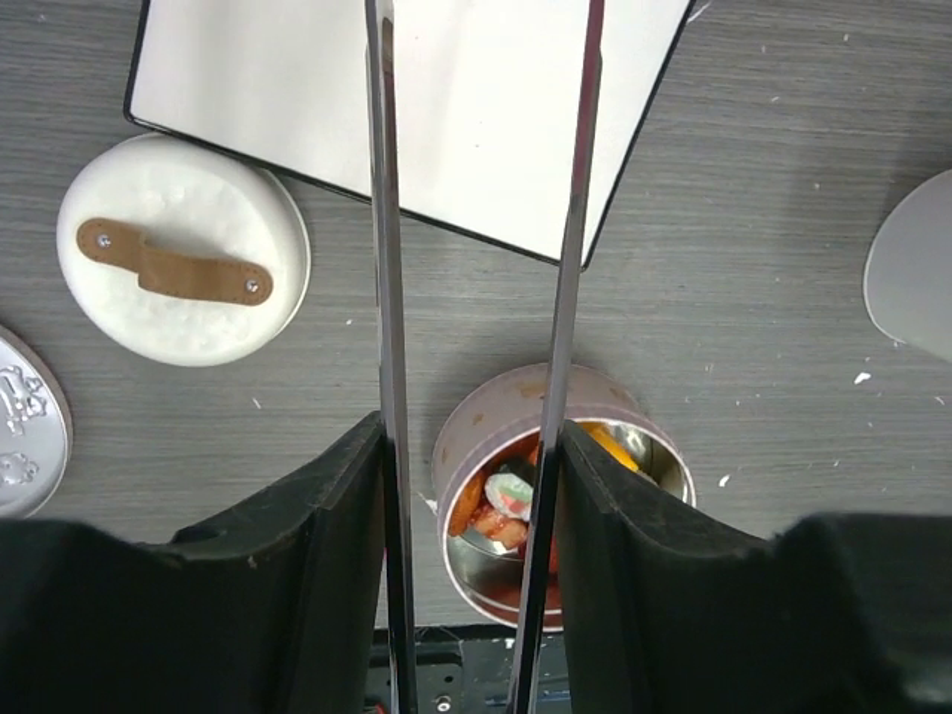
### Camera's-eye view: which sideways move, left or right, would risk hitting the grey disc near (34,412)?
Left.

### As a shutter curtain closes across the frame starting from the right, which is hidden last, the grey disc or the white lid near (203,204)?
The grey disc.

### With columns numbered from the left edge, is the column shift that would bring the white lid to the centre positive or negative?
Positive.

